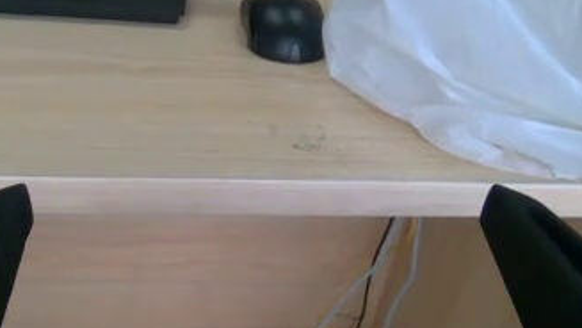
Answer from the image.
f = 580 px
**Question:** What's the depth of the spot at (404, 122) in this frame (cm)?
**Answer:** ~32.0 cm

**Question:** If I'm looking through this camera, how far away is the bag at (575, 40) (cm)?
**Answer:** ~26.3 cm

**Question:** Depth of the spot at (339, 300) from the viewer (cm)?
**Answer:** ~94.7 cm

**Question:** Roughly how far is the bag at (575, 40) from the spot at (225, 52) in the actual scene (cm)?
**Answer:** ~19.8 cm

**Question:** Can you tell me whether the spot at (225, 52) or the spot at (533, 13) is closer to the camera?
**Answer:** The spot at (533, 13)

